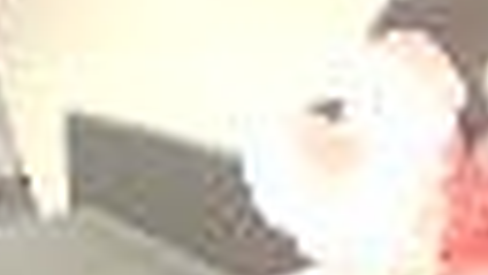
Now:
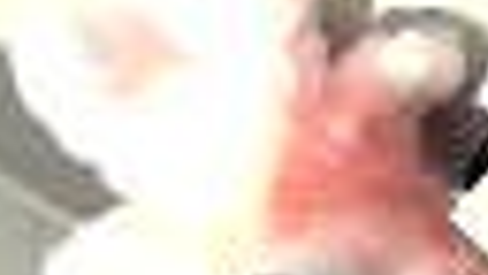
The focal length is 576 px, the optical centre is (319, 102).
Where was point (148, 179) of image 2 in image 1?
[336, 245]
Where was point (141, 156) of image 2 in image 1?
[334, 229]
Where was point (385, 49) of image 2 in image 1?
out of view
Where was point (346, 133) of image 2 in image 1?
out of view
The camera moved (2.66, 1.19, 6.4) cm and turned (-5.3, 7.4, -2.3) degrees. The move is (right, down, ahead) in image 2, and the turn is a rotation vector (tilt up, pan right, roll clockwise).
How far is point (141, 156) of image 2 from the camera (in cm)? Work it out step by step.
Match in image 1: (334, 229)
Lens distortion: small
Without the rotation = (334, 229) rotated by (5.3, -7.4, 2.3) degrees = (256, 174)
Parallax in x = 256 - 141 = 115 px
Pixels from centre = 256 - 319 = -63 px
Depth = (focal length * move right - pixels from centre * move ahead) / parallax = (576 * 2.66 - (-63) * 6.4) / 115 = (1532.16 - (-403.2)) / 115 = 1935.36 / 115 = 16.8 cm
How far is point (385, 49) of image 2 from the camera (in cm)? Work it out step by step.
Match in image 1: out of view, so can't triangulate
Estimated depth: about 16.6 cm
